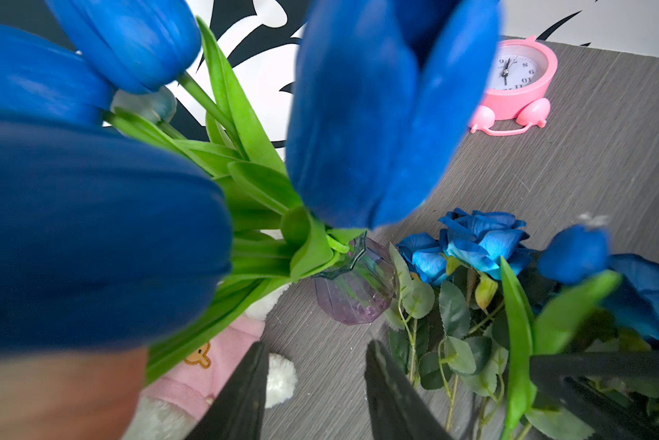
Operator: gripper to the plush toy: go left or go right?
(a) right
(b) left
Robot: b
